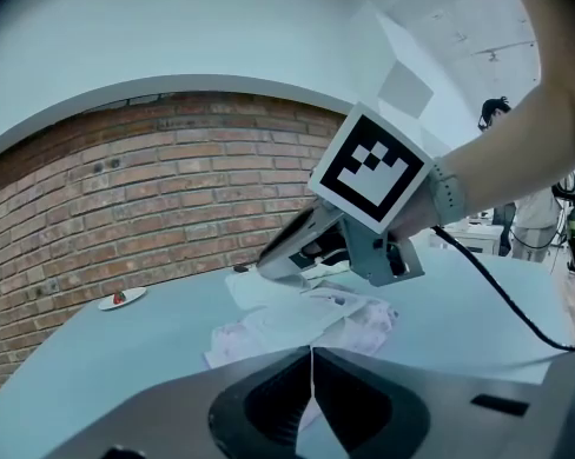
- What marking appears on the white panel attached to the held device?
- It bears a black-and-white square fiducial marker.
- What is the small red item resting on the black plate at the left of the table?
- The plate is white rather than black, and the small red item on it resembles a strawberry.
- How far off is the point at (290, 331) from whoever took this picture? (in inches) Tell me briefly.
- The point at (290, 331) sits 4.9 inches from the camera.
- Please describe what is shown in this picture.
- A person's arm extends over a pale blue table holding a gripper-like device above crumpled white material, with a small plate and a brick wall beyond and another gripper's jaws in the foreground.
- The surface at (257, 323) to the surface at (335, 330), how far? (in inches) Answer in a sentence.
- distance from the surface at (257, 323) to the surface at (335, 330) is roughly 2.6 inches
